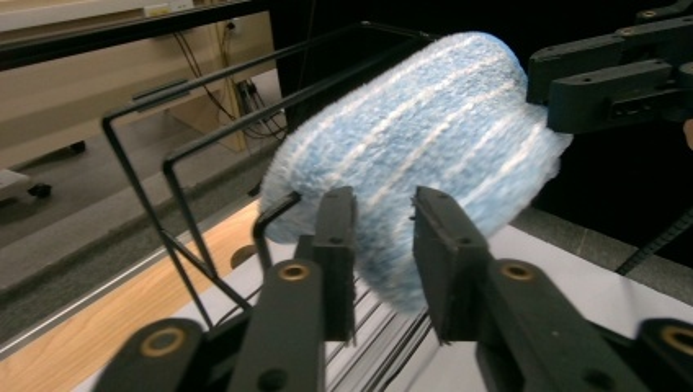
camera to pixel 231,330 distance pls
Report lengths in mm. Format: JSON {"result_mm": 65}
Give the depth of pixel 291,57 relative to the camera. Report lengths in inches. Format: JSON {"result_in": 54.3}
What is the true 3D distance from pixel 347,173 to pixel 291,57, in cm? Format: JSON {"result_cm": 136.2}
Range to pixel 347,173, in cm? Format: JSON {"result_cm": 14.5}
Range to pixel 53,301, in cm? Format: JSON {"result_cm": 108.8}
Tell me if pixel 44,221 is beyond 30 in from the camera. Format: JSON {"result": true}
